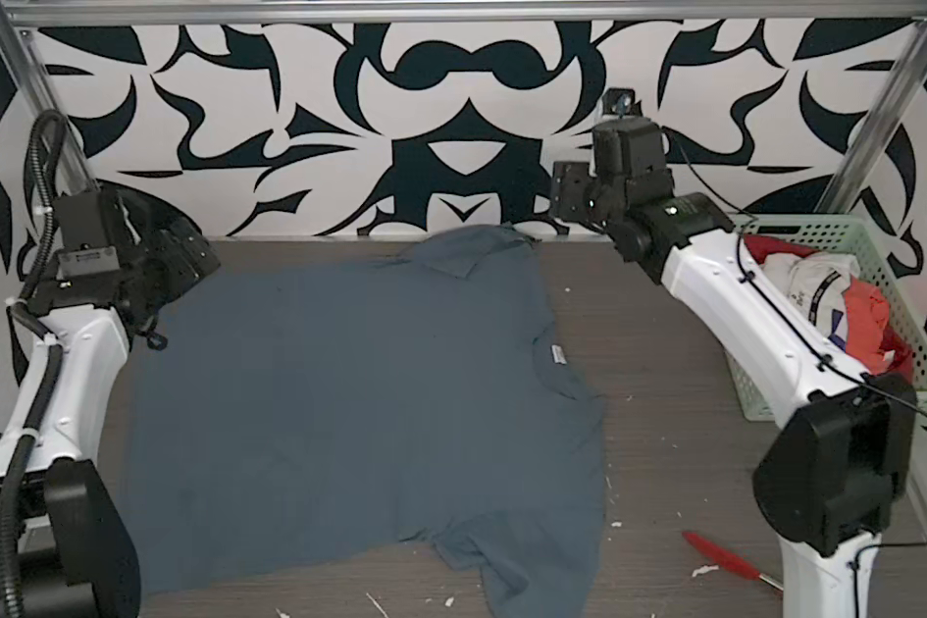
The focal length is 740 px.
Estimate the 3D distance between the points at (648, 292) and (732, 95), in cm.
31.3
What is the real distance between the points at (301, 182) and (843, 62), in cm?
80.7
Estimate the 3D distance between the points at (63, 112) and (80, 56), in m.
0.101
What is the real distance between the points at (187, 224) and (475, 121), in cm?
48.2
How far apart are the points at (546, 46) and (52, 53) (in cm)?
67.8
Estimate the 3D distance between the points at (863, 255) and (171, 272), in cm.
100.2
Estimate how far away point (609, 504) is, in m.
0.943
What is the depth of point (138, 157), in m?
1.149
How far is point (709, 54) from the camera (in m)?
1.033
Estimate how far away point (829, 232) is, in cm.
117.9
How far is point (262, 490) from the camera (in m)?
0.945
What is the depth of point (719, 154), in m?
1.173
